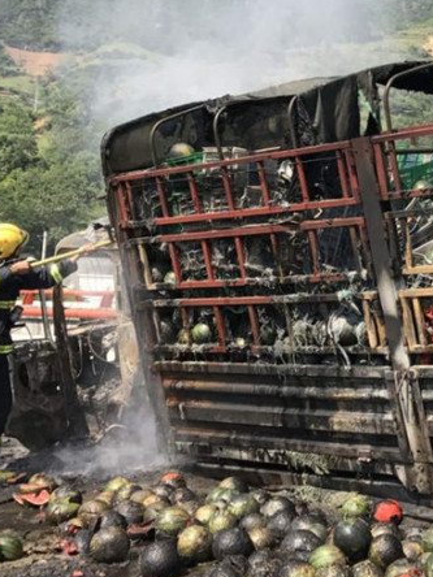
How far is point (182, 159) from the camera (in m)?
6.996
